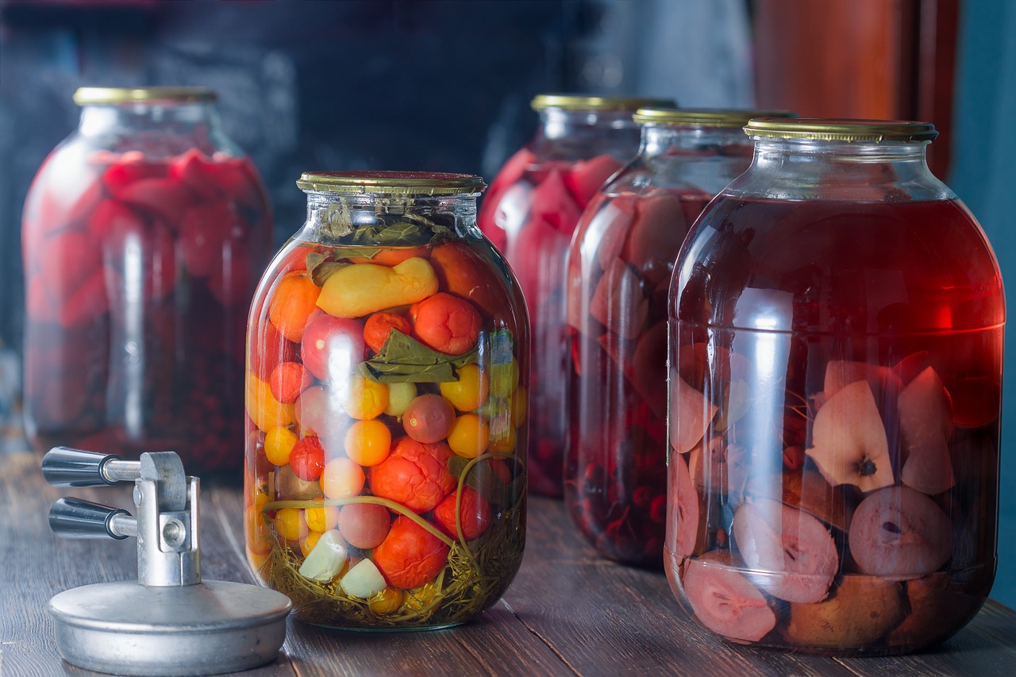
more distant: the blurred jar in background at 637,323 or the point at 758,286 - The blurred jar in background at 637,323
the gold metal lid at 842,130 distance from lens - 89.3 cm
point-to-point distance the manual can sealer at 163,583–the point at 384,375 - 13.8 cm
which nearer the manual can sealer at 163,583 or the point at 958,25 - The manual can sealer at 163,583
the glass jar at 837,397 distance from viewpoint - 88.5 cm
